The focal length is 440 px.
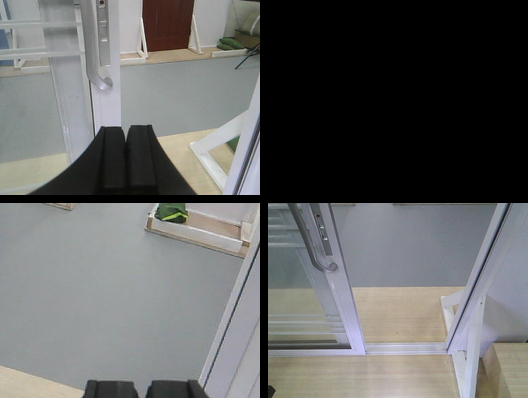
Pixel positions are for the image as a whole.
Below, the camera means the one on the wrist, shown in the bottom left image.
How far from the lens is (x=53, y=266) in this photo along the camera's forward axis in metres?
2.159

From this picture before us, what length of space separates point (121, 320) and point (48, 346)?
364 mm

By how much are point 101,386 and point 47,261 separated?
6.965 feet

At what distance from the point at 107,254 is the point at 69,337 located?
0.775 m

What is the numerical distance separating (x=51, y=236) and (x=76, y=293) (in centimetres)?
56.4

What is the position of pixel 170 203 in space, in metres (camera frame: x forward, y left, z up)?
(2.786, -0.258, 0.623)

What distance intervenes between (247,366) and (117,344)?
1.181 metres

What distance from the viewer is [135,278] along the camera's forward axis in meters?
2.218

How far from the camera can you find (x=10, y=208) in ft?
8.626

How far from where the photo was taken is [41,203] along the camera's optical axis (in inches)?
109.72

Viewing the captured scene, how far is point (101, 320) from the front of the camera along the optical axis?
6.092 ft

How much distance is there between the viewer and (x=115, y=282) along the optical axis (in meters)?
2.135

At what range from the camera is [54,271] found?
6.956 ft

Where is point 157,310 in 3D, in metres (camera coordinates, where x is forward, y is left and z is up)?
(2.002, -0.124, -0.048)

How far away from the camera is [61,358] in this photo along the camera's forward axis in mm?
1610

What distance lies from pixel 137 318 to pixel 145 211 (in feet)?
4.346

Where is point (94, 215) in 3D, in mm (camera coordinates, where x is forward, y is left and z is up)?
(2786, 226, 542)

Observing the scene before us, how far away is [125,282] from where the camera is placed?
7.073ft
